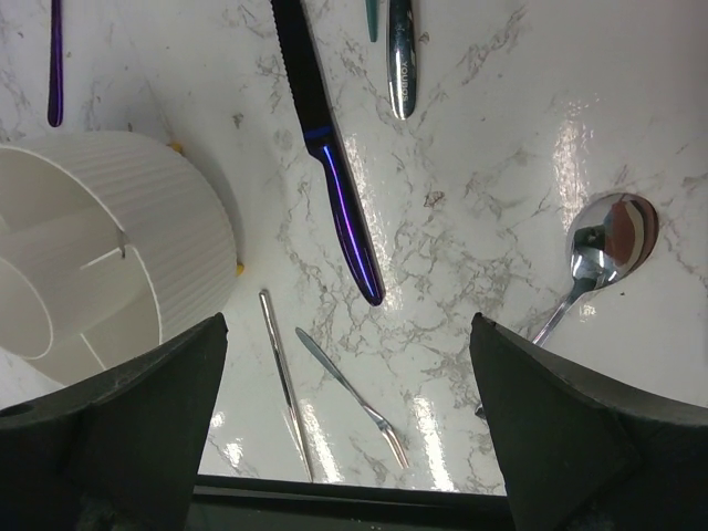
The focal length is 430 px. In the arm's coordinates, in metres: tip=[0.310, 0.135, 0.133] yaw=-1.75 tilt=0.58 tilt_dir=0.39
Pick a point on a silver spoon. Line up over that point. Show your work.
Silver spoon: pixel (613, 235)
Spot straight below the gripper: (415, 228)
Offset right in the image ~ 0.102 m
Offset up in the image ~ 0.007 m
Image right, in the arm's axes = (cos(yaw), sin(yaw)) = (cos(-1.75), sin(-1.75)) = (-0.178, -0.984)
Image up, in the arm's axes = (-sin(yaw), cos(yaw)) = (0.984, -0.178)
Move = offset right * image right + offset up * image up = 0.102 * (-0.178, -0.984) + 0.007 * (0.984, -0.178) = (-0.011, -0.102) m
Goal = tip + move = (0.310, 0.135) + (-0.011, -0.102) = (0.299, 0.033) m
Distance to move = sqrt((-0.011)**2 + (-0.102)**2) = 0.103 m
Lined up before moving (within 0.02 m)? 0.103 >= 0.02, so no
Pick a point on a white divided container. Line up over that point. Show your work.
White divided container: pixel (163, 253)
Spot straight below the gripper: (415, 228)
Offset right in the image ~ -0.108 m
Offset up in the image ~ 0.001 m
Image right, in the arm's axes = (cos(yaw), sin(yaw)) = (cos(-1.75), sin(-1.75)) = (-0.178, -0.984)
Image up, in the arm's axes = (-sin(yaw), cos(yaw)) = (0.984, -0.178)
Move = offset right * image right + offset up * image up = -0.108 * (-0.178, -0.984) + 0.001 * (0.984, -0.178) = (0.020, 0.106) m
Goal = tip + move = (0.310, 0.135) + (0.020, 0.106) = (0.330, 0.241) m
Distance to move = sqrt(0.020**2 + 0.106**2) = 0.108 m
Lined up before moving (within 0.02 m)? 0.108 >= 0.02, so no
